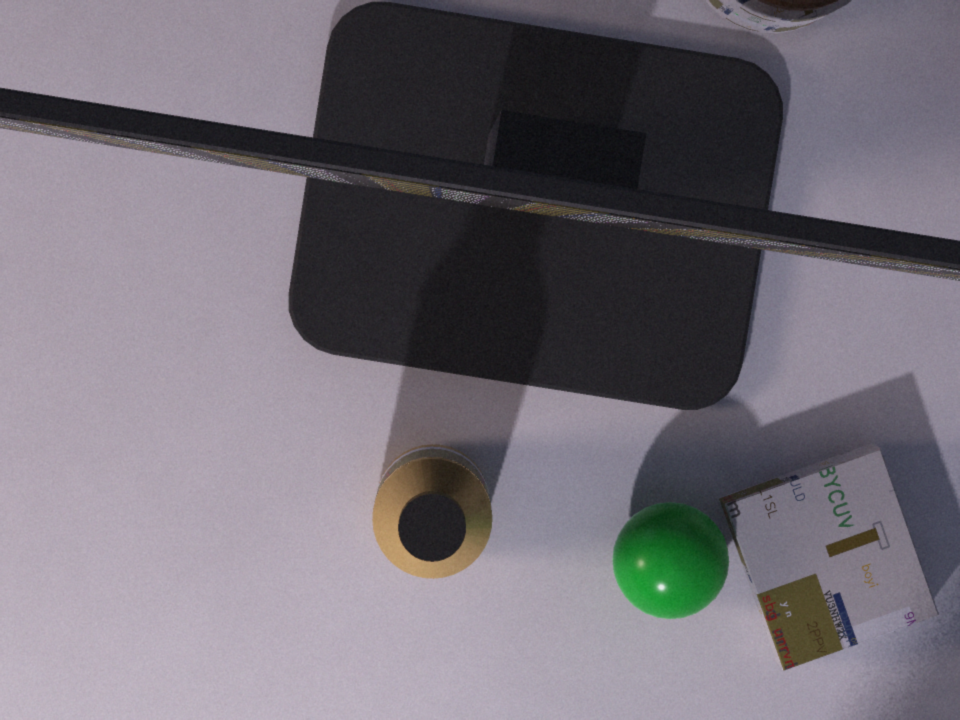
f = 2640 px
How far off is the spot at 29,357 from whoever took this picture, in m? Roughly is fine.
It's 1.3m away.
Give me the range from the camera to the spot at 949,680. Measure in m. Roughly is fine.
Approximately 1.3m.
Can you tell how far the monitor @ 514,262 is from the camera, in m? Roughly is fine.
The camera is 1.3m from the monitor @ 514,262.
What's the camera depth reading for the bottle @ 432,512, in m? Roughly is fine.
Close to 1.2m.
